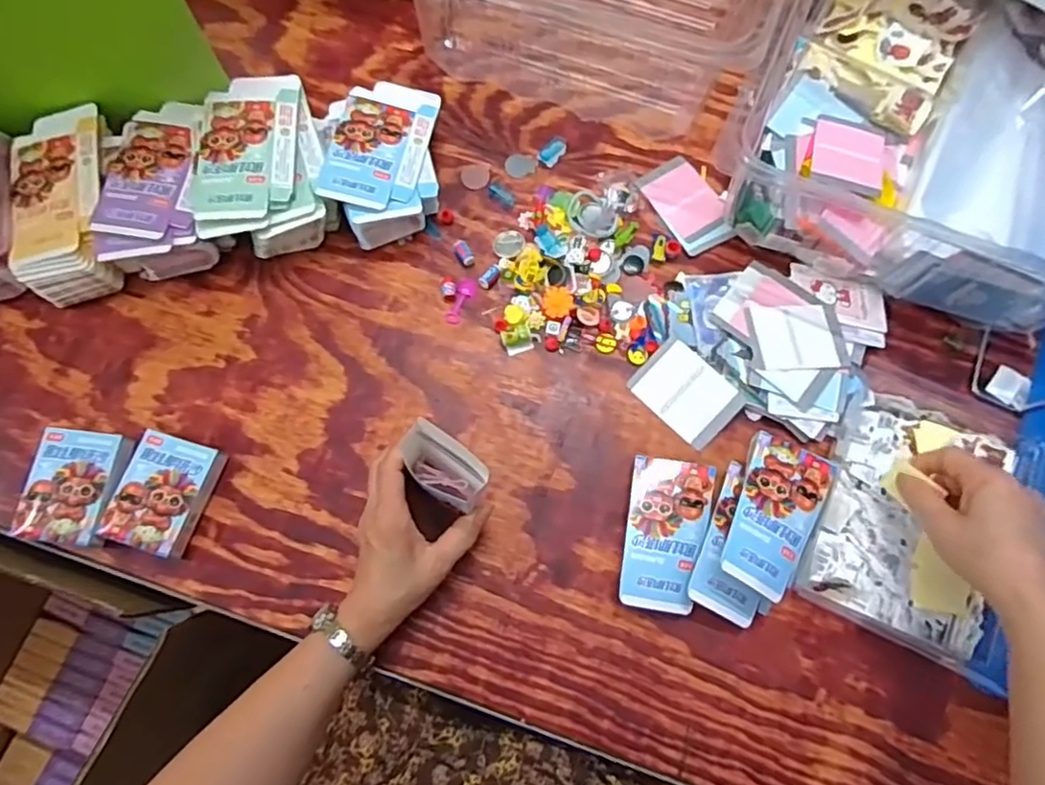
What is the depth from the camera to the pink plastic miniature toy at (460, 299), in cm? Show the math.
Opposite edges: (469, 278), (454, 323)
True size parallel to the image plane ≈ 4.5 cm
Apparent size = √((469 - 454)² + (323 - 278)²) = 47 px
Focal length ≈ 630 px
Depth = focal length · true size / apparent size = 630 · 4.5 / 47 = 60.3 cm
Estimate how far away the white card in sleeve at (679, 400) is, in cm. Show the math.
Opposite edges: (651, 357), (726, 427)
True size parallel to the image plane ≈ 9.2 cm
Apparent size = √((726 - 651)² + (427 - 357)²) = 103 px
Depth = focal length · true size / apparent size = 630 · 9.2 / 103 = 56.3 cm
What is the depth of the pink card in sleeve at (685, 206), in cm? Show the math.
Opposite edges: (661, 165), (718, 245)
True size parallel to the image plane ≈ 9.7 cm
Apparent size = √((718 - 661)² + (245 - 165)²) = 98 px
Depth = focal length · true size / apparent size = 630 · 9.7 / 98 = 62.4 cm
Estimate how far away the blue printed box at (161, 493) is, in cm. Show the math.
Opposite edges: (186, 439), (134, 548)
True size parallel to the image plane ≈ 10.1 cm
Apparent size = √((186 - 134)² + (548 - 439)²) = 121 px
Depth = focal length · true size / apparent size = 630 · 10.1 / 121 = 52.6 cm
